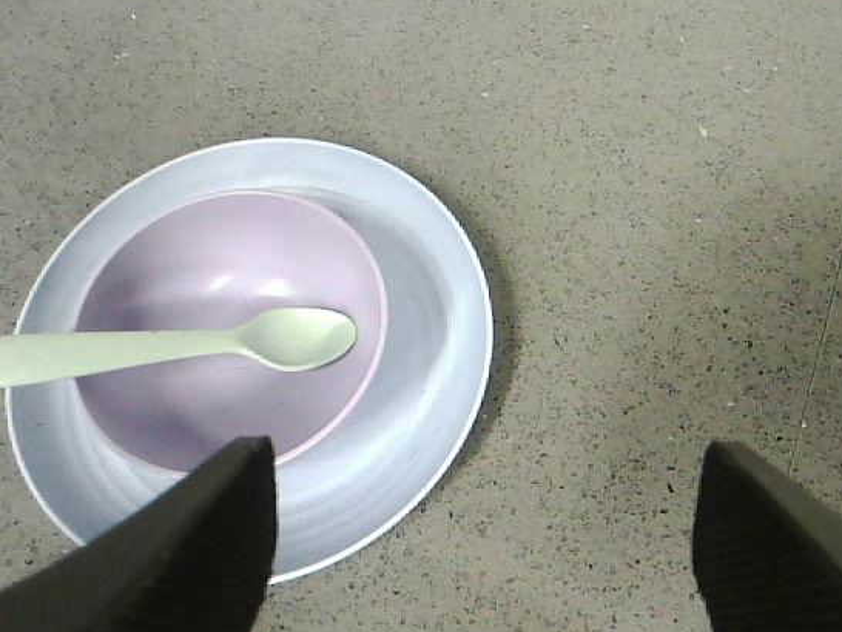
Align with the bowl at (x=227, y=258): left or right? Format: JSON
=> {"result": "left"}
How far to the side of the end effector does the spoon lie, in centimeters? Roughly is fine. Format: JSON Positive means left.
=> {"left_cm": 9}
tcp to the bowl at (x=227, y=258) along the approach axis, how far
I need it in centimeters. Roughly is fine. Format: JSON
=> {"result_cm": 26}
